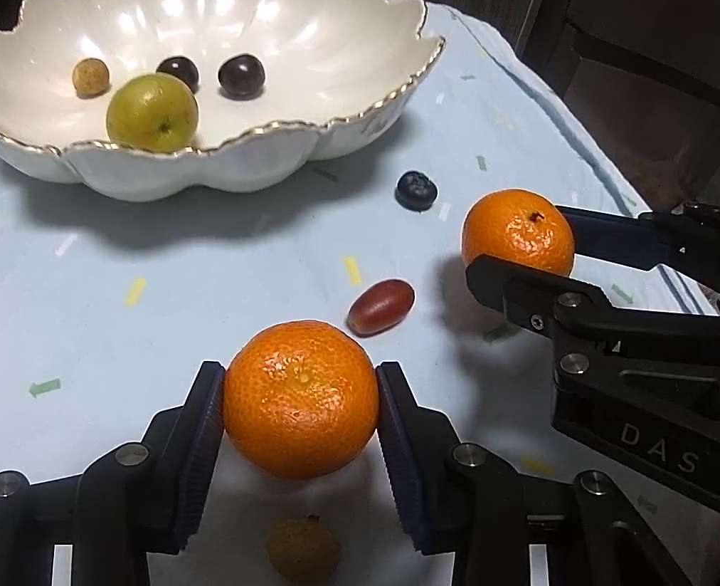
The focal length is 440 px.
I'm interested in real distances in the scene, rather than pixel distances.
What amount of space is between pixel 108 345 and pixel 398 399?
0.404 feet

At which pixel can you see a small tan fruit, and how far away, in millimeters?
(90,77), 215 millimeters

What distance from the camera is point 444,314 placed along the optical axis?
0.191 metres

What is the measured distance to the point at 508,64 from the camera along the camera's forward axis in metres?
0.338

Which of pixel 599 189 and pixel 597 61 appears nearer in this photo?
pixel 599 189

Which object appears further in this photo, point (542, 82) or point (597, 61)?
point (597, 61)

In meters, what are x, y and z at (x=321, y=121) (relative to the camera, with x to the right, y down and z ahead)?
(-0.021, -0.099, 0.238)

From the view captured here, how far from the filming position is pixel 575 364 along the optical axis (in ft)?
0.300

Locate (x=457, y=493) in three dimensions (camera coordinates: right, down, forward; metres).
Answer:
(0.019, 0.036, 0.073)

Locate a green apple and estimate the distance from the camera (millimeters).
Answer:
[152,113], 173 millimeters

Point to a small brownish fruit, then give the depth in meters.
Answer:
[304,549], 0.114 meters

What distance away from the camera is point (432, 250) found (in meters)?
0.211

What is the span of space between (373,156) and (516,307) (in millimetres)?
143

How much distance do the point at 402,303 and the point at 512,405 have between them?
2.53 inches

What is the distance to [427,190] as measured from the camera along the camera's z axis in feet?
0.715

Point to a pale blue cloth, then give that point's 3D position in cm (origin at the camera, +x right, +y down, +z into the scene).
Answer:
(19, 317), at (-14.8, 1.4, 14.9)

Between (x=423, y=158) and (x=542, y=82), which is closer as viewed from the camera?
(x=423, y=158)

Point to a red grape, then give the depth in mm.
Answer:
(381,306), 175 mm

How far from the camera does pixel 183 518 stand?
0.211ft

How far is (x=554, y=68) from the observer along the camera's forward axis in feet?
1.949

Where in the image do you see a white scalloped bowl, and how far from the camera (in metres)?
(341, 13), 0.276 metres

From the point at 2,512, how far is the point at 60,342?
4.72 inches

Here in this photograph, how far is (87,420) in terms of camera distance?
0.136 metres
